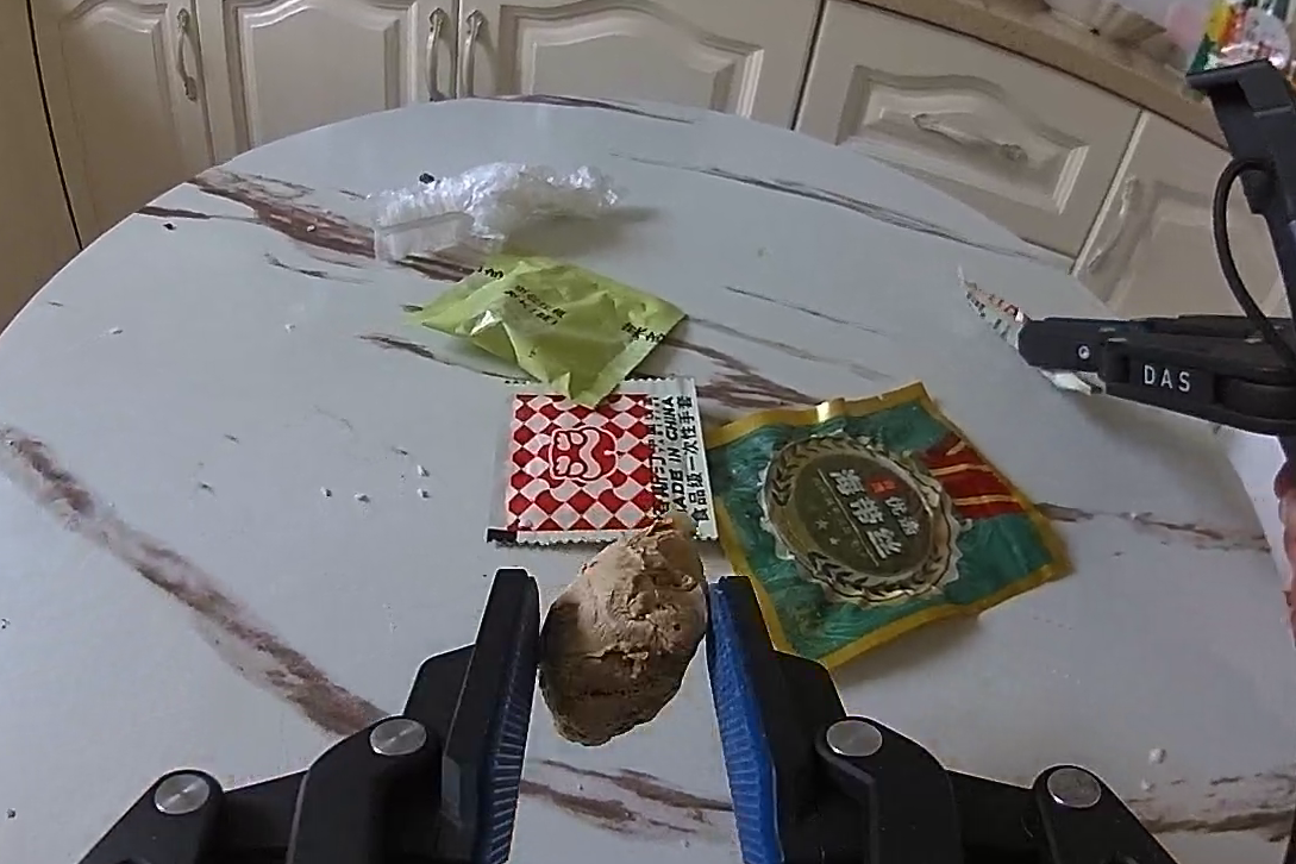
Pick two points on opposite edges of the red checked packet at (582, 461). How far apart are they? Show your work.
Real size ≈ 6.7 cm
Edge pixels: (508, 463), (705, 459)
Size in the image = √((705 - 508)² + (463 - 459)²) = 197 px
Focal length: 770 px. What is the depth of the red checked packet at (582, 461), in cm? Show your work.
Distance = focal length × real size / size in the image = 770 × 6.7 / 197 = 26.2 cm
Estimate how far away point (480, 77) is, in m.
0.872
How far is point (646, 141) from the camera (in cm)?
48.5
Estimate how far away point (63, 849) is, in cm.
14.3
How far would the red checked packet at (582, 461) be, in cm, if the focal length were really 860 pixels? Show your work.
Distance = focal length × real size / size in the image = 860 × 6.7 / 197 = 29.2 cm
